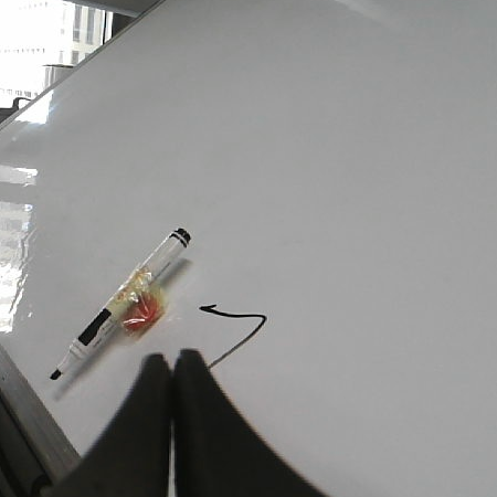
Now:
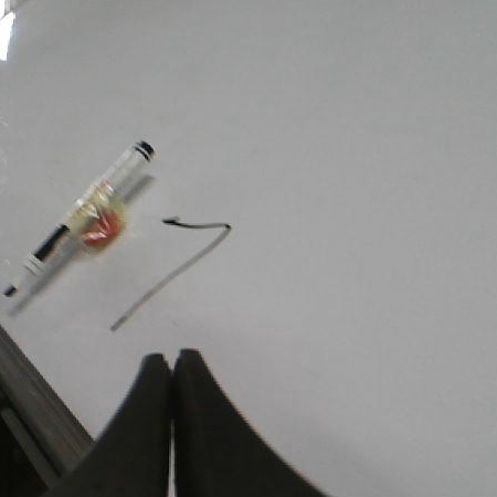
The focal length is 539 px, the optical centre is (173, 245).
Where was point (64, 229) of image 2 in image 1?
[106, 313]
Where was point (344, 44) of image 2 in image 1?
[372, 137]
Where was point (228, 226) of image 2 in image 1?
[263, 317]
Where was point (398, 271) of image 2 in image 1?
[432, 373]
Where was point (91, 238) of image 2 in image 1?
[131, 322]
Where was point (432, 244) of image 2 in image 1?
[465, 347]
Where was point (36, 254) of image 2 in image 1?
[81, 338]
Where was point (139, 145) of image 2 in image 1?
[176, 231]
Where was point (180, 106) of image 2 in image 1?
[215, 191]
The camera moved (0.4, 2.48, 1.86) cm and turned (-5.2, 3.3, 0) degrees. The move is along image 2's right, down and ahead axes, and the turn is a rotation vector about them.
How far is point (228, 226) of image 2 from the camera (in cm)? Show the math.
In image 1: (263, 317)
Lens distortion: small
With the camera's turn undone = (263, 317) rotated by (5.2, -3.3, 0) degrees = (231, 267)
Shift in y = 267 - 226 = 41 px
Pixels from centre = 267 - 245 = 22 px
Depth = (focal length * move down - pixels from centre * move ahead) / shift = (539 * 2.48 - 22 * 1.86) / 41 = (1336.72 - 40.92) / 41 = 1295.8 / 41 = 31.6 cm
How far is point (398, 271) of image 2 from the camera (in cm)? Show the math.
In image 1: (432, 373)
Lens distortion: small
With the camera's turn undone = (432, 373) rotated by (5.2, -3.3, 0) degrees = (391, 320)
Shift in y = 320 - 271 = 49 px
Pixels from centre = 320 - 245 = 75 px
Depth = (focal length * move down - pixels from centre * move ahead) / shift = (539 * 2.48 - 75 * 1.86) / 49 = (1336.72 - 139.5) / 49 = 1197.22 / 49 = 24.4 cm
